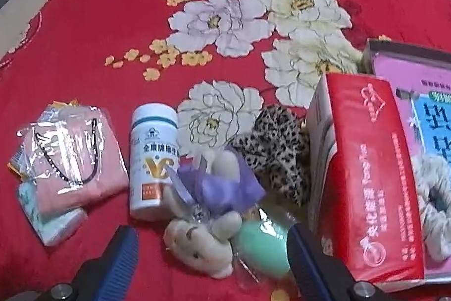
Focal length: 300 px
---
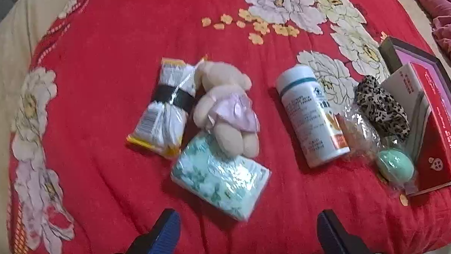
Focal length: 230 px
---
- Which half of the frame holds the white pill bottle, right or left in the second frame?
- right
